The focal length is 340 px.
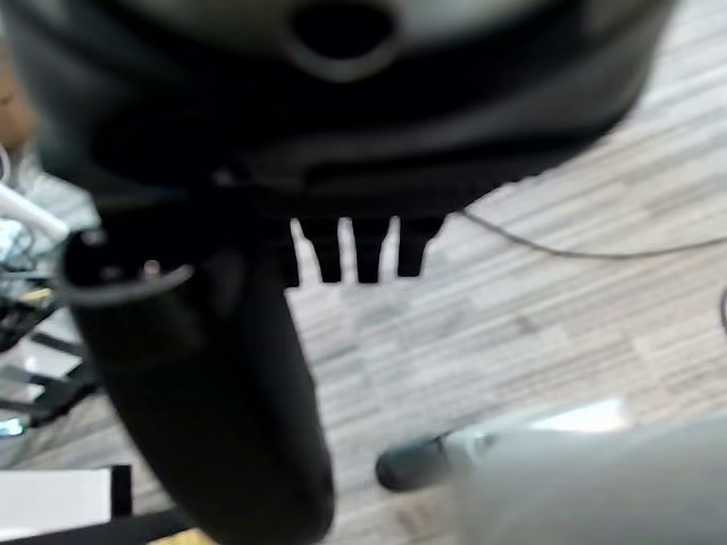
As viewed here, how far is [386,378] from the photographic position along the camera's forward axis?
1.906 ft

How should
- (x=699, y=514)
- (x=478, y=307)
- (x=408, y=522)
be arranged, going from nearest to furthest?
1. (x=699, y=514)
2. (x=408, y=522)
3. (x=478, y=307)

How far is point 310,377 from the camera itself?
0.11 m

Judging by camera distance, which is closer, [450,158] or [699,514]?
[450,158]

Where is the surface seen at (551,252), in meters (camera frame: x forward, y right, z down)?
(0.589, 0.321, -0.052)

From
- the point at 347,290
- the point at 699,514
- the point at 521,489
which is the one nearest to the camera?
the point at 699,514

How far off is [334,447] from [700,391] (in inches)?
20.52

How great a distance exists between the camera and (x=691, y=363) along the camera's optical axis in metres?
0.47

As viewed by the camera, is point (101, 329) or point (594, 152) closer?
point (101, 329)

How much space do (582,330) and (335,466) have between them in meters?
0.43

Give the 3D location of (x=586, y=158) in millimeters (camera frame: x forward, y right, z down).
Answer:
(644, 416, -231)

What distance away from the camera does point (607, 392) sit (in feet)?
1.59

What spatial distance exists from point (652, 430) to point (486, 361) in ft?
1.33

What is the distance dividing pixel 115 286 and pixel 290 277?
62 mm

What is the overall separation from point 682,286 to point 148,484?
0.93 meters

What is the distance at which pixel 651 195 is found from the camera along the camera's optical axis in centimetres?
58.1

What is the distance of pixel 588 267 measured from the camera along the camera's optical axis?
562 mm

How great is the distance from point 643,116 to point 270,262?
2.769 feet

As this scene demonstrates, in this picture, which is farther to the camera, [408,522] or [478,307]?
[478,307]

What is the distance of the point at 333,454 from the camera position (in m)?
0.56

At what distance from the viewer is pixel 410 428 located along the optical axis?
539 mm

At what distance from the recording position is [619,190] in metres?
0.60

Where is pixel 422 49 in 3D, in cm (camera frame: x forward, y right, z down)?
(4.9, 0.8, -3.3)
